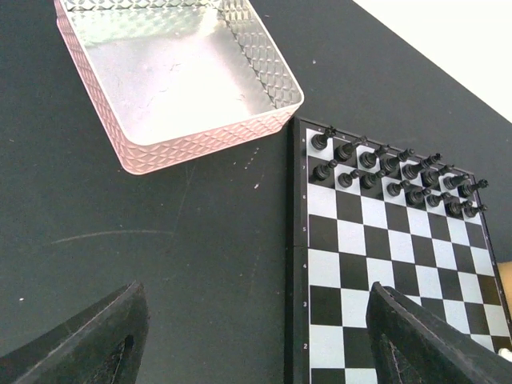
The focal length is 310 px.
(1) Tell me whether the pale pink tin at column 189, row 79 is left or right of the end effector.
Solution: Left.
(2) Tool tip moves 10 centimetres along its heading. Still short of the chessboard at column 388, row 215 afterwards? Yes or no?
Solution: Yes.
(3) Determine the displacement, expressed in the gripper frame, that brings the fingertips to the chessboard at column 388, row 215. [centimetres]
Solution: Right by 13.4 centimetres, down by 9.2 centimetres, forward by 21.8 centimetres.
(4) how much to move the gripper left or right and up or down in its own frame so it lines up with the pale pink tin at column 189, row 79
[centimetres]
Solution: Left by 7.4 centimetres, up by 3.9 centimetres.
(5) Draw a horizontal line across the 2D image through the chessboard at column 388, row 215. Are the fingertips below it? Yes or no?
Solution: Yes.
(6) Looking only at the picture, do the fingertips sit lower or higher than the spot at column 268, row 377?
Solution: Higher.
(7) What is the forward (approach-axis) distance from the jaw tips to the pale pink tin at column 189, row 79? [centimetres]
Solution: About 26.3 centimetres.
